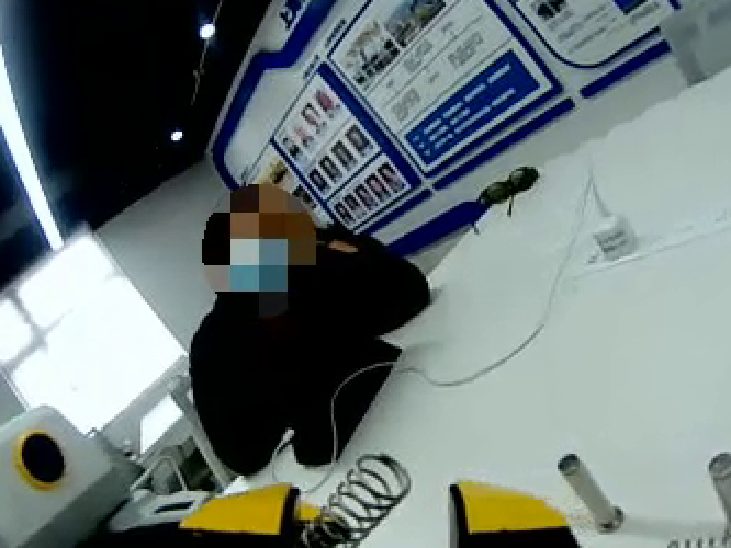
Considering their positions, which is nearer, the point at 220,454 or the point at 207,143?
the point at 220,454

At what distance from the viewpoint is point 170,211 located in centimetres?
469.3

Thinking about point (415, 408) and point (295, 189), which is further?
point (295, 189)

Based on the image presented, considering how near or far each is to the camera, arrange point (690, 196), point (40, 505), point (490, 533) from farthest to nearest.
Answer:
1. point (690, 196)
2. point (40, 505)
3. point (490, 533)

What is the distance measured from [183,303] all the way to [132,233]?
938 millimetres

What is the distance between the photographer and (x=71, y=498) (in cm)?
15.5

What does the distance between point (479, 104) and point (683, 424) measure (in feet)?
8.151

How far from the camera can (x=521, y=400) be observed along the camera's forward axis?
369mm

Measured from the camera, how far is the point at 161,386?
426.3 cm

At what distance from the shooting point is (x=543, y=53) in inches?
77.68

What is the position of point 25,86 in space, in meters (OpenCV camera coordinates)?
(-2.373, -1.292, 2.367)

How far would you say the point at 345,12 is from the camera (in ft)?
8.321

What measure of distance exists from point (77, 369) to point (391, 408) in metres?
4.497

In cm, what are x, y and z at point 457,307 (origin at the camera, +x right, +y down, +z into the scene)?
(13.8, 5.1, 68.3)

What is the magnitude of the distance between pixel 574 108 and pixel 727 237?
2.067 metres

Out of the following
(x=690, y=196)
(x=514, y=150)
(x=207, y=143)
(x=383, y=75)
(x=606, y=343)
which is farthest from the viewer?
(x=207, y=143)

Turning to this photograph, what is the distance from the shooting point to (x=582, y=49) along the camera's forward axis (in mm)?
1822

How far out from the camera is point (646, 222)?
0.455 metres

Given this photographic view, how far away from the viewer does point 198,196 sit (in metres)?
4.869

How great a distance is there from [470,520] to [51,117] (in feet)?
12.933

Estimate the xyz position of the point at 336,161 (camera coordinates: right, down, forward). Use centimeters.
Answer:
(-22.5, -88.1, 352.5)

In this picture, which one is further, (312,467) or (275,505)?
(312,467)

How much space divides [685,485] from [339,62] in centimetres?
309.1
